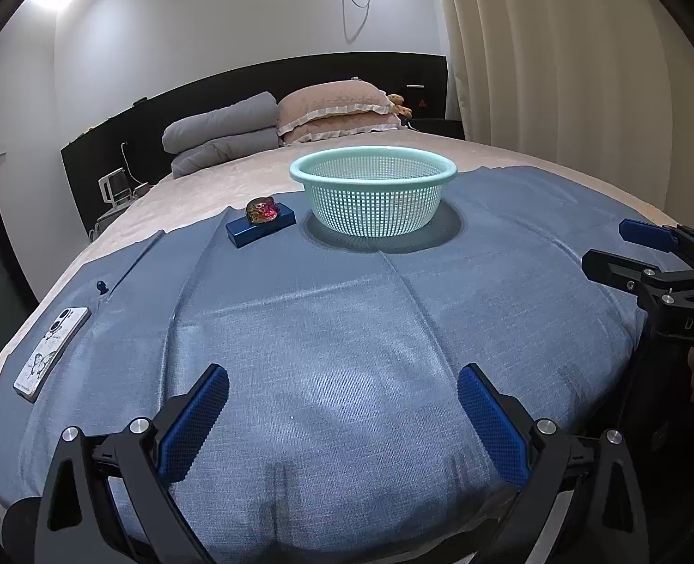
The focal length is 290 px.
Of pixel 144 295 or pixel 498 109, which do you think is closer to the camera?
pixel 144 295

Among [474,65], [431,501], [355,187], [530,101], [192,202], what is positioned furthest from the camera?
[474,65]

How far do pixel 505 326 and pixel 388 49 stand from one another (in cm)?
217.4

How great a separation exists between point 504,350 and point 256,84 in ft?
6.311

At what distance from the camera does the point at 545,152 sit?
3.568 feet

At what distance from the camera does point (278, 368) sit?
0.606 feet

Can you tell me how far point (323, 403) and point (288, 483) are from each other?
5.5 centimetres

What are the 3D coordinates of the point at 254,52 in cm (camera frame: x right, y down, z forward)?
(-58.9, -149.6, 133.5)

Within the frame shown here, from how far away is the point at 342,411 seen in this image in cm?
15.9

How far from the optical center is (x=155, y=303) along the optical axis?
260 millimetres

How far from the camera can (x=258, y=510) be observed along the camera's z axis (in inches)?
4.34

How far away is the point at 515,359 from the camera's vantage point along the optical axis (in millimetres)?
167

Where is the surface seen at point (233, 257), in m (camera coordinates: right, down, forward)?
(-0.136, -0.029, 0.322)

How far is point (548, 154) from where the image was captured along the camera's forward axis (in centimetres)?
107.5

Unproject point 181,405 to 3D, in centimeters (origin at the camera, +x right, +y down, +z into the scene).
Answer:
(-5.3, 3.9, 7.3)

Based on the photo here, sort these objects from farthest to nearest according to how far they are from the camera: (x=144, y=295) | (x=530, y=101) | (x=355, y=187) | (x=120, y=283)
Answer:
(x=530, y=101) → (x=120, y=283) → (x=144, y=295) → (x=355, y=187)

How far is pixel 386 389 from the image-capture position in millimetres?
166

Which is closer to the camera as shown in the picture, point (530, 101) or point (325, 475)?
point (325, 475)

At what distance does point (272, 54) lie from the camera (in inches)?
54.06

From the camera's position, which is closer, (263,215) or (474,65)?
(263,215)

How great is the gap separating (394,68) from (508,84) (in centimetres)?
83.1

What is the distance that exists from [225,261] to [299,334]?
0.538 ft

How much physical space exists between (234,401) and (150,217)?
68.4 cm
